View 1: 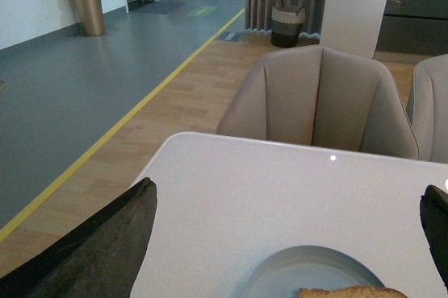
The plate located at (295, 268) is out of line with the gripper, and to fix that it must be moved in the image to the left.
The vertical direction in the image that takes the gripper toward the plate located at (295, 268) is down.
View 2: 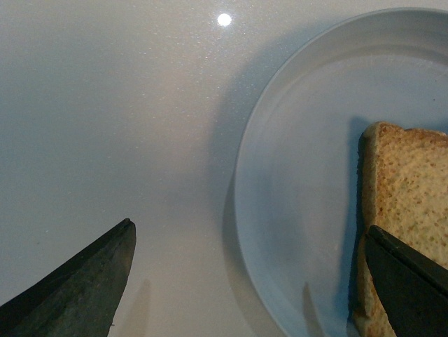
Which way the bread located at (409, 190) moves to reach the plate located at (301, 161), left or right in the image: left.
